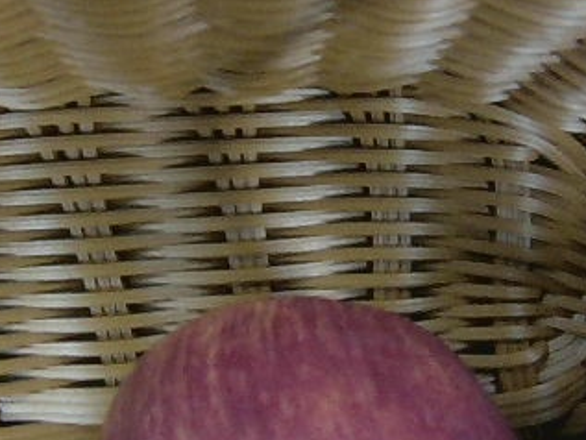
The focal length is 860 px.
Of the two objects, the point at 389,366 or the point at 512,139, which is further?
the point at 512,139

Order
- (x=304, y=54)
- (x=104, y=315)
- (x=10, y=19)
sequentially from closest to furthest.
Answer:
(x=10, y=19)
(x=304, y=54)
(x=104, y=315)

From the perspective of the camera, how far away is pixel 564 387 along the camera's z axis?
19.9 cm

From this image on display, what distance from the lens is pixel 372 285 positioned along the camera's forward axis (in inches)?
7.42

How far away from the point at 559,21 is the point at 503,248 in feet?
0.193

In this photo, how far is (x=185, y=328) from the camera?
15.4 cm

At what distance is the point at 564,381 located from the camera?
0.653 ft

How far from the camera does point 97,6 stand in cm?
13.3

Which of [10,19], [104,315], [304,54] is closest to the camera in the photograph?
[10,19]

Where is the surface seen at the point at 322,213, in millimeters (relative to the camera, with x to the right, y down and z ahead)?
(6, -1, 185)

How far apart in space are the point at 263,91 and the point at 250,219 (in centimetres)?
2.7

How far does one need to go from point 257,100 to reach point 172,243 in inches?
1.38

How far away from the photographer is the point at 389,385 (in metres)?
0.136

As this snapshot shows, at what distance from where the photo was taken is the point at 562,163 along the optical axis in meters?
0.191

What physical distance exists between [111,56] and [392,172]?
0.213 feet

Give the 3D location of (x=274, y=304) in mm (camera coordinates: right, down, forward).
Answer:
(-3, 15, 153)

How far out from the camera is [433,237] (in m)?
0.191

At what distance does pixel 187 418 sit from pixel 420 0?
0.076m

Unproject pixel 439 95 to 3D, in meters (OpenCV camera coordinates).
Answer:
(0.030, -0.026, 0.183)

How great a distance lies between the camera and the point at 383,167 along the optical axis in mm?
186

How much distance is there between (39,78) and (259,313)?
62 mm

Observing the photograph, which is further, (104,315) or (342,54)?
(104,315)
